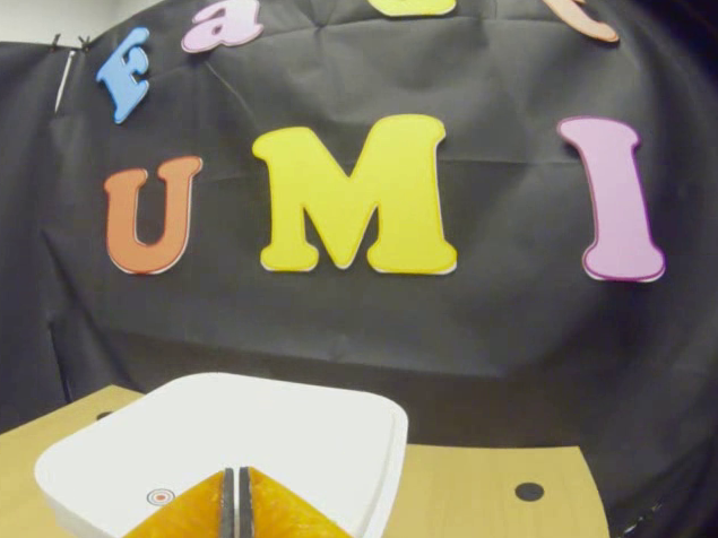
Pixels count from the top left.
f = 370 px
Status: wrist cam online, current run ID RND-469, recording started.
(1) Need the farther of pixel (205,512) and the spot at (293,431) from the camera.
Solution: the spot at (293,431)
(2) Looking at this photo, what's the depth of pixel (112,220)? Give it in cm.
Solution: The camera is 74.3 cm from pixel (112,220).
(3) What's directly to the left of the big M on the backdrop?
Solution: The letter U is just to the left of the M.
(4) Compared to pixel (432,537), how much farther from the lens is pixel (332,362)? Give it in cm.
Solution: 25.8 cm.
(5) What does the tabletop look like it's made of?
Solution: It looks like light-coloured wood.
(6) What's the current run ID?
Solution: RND-469
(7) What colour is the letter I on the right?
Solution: The letter I is light purple with a darker purple edge.
